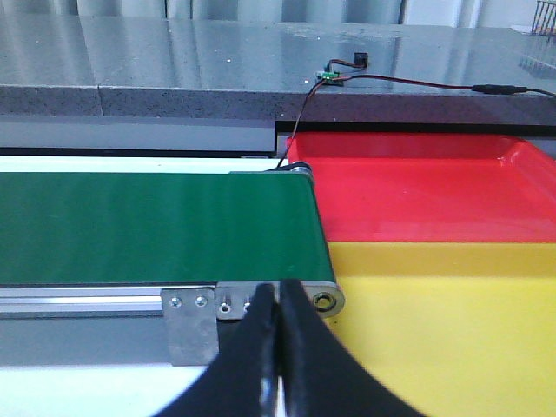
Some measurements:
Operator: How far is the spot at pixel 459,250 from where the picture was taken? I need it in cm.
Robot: ~37.1 centimeters
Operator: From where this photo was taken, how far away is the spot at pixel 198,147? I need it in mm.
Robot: ~590 millimeters
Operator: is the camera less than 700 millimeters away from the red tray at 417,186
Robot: Yes
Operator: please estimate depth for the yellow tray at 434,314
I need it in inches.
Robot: ~13.3 inches
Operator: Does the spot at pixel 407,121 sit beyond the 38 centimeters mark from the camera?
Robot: Yes
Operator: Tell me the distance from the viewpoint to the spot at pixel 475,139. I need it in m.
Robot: ~0.578 meters
